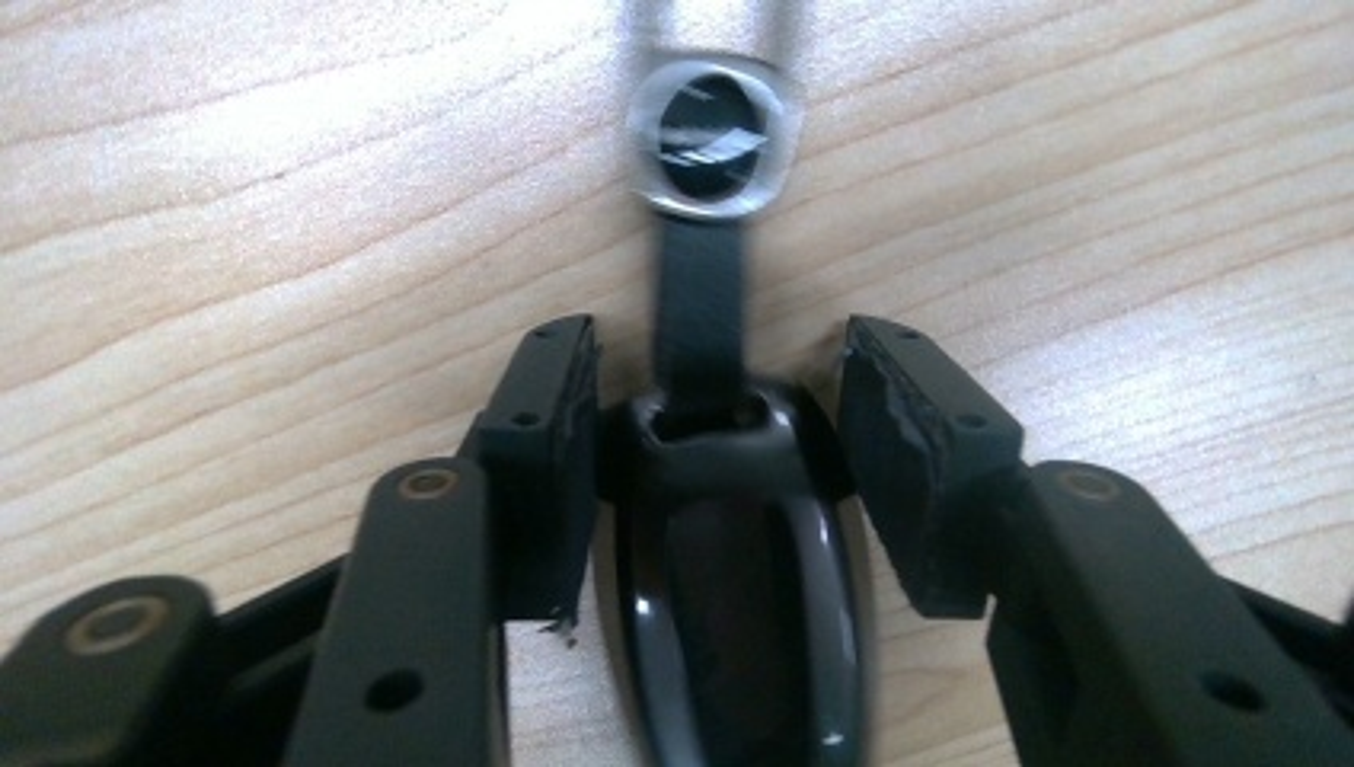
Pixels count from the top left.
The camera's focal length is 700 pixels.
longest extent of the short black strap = 0.025 m
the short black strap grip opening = 0.012 m
